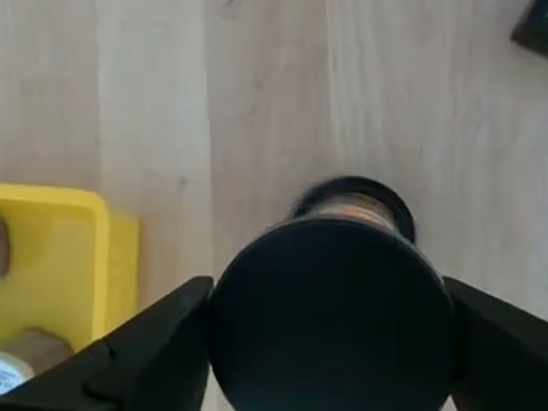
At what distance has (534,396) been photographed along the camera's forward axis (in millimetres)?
70

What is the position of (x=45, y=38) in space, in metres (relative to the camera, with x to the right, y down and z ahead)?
(-0.094, -0.069, 0.206)

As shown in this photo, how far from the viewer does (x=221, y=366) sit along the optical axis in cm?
9.1

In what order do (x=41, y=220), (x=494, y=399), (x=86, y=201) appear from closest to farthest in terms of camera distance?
(x=494, y=399), (x=86, y=201), (x=41, y=220)

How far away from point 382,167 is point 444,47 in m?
0.049

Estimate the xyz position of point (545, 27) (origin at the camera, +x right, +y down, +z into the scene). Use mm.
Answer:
(91, -60, 168)

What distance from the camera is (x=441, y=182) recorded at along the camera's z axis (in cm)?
18.7

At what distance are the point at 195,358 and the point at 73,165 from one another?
0.474 feet

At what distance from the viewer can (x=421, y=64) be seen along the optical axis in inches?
7.29

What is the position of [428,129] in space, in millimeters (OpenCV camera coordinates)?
(57, -28, 186)

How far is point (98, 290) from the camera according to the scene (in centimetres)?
15.0

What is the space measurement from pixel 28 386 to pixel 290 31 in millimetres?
161

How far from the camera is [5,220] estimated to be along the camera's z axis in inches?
8.32

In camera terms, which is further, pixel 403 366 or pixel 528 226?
pixel 528 226

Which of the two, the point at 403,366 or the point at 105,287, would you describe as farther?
the point at 105,287

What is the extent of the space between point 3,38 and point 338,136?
5.70 inches

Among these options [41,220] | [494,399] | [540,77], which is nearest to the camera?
[494,399]

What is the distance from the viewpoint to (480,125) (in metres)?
0.183

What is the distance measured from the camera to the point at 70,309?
0.211 meters

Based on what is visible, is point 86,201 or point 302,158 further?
point 302,158

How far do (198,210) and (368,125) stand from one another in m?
0.074

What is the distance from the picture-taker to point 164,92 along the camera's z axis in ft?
0.657

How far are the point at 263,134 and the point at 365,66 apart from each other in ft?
0.150
